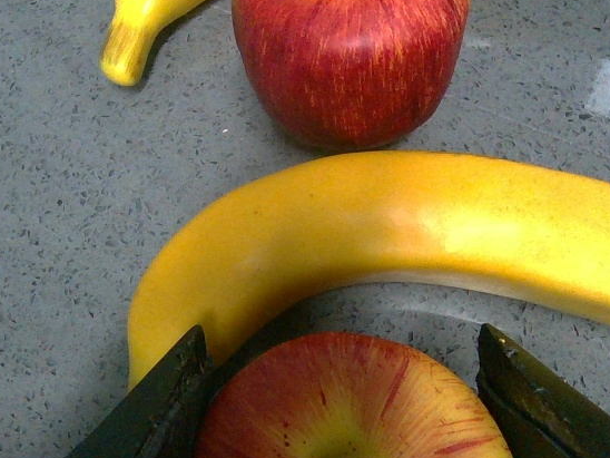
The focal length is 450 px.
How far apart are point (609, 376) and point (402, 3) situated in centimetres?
12.1

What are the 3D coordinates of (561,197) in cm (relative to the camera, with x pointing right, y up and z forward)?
(6.6, 0.8, 11.5)

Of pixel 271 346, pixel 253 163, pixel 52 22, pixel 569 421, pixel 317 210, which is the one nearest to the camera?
pixel 569 421

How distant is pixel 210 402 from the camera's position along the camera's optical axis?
0.282 feet

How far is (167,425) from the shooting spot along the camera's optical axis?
70 mm

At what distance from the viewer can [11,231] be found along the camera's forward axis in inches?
6.71

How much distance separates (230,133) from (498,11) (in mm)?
121

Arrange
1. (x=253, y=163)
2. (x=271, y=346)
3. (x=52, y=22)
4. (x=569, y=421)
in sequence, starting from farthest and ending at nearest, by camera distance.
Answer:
(x=52, y=22)
(x=253, y=163)
(x=271, y=346)
(x=569, y=421)

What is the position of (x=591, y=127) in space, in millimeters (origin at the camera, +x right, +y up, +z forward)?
(104, 37, 163)

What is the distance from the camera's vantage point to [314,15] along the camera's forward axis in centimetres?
10.8

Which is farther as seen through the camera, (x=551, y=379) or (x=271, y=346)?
(x=271, y=346)

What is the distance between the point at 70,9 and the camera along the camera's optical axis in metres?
0.216

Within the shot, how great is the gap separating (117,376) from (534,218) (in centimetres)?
13.6

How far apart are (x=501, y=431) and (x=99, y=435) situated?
6.7cm

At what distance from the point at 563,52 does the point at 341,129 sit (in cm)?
11.0

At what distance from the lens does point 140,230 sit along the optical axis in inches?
6.54

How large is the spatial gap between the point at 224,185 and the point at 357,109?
0.223 ft

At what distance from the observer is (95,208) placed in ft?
0.562

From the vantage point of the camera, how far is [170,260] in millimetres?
127

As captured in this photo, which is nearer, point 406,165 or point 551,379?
point 551,379

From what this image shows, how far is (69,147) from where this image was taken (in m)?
0.184

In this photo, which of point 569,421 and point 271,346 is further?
point 271,346

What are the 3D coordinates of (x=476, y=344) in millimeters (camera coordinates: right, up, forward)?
(33, -22, 85)
